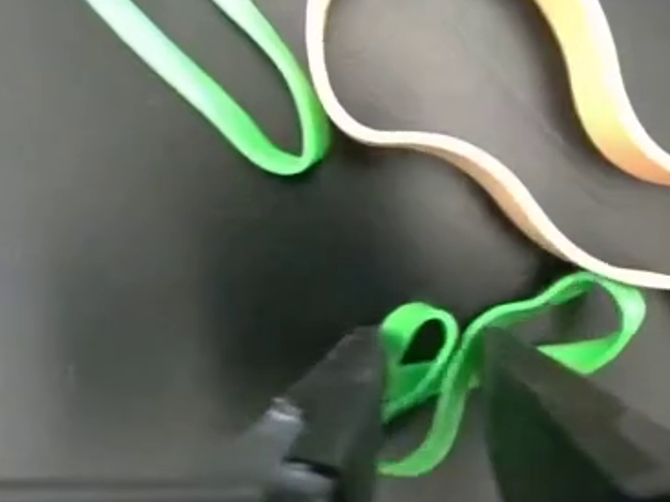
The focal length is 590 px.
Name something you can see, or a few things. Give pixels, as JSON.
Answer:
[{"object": "long tan band", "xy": [614, 126]}]

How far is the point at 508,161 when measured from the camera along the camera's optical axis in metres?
0.10

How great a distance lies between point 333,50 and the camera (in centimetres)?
9.7

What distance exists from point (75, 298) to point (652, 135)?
10.2cm

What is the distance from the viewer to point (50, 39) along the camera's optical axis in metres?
0.10

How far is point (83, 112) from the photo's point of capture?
0.10 metres

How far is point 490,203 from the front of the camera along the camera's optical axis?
0.328 feet

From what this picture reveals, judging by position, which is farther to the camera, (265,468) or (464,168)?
(464,168)

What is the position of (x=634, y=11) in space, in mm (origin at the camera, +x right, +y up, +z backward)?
(51, 41, -99)

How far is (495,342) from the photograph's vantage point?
9.6cm

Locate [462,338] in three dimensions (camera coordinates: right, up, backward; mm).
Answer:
(22, -15, -102)

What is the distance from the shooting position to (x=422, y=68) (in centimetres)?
9.8

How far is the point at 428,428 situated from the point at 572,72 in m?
0.07

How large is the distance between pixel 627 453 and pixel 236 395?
2.57 inches

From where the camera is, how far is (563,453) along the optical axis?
0.230 feet

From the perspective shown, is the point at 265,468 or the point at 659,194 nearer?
the point at 265,468

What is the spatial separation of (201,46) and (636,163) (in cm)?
7.3
